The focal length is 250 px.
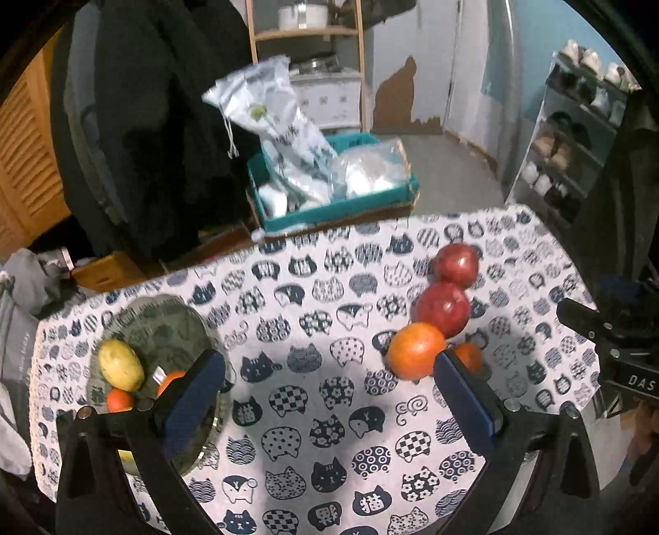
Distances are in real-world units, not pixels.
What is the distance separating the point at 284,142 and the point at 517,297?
0.497m

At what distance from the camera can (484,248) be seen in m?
0.377

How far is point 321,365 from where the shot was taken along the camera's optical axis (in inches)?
10.71

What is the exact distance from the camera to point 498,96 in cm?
97.5

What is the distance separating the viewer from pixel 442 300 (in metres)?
0.266

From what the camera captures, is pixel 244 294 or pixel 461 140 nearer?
pixel 244 294

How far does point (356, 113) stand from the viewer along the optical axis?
2.004ft

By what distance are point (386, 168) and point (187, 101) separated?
449mm

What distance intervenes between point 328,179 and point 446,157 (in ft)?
3.988

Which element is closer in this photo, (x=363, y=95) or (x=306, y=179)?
(x=306, y=179)

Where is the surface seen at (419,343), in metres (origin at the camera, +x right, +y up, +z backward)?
(0.091, -0.065, -0.234)

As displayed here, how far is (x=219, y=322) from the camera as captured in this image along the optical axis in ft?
1.000

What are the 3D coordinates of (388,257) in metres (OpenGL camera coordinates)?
(0.089, 0.030, -0.363)

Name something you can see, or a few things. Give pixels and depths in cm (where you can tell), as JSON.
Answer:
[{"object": "green glass bowl", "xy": [164, 325]}, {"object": "yellow fruit", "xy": [121, 364], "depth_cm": 22.8}]

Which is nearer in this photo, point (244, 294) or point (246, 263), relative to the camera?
point (244, 294)

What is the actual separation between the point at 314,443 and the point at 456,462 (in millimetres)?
156

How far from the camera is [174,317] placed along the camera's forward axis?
1.032 feet

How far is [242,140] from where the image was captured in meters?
0.493
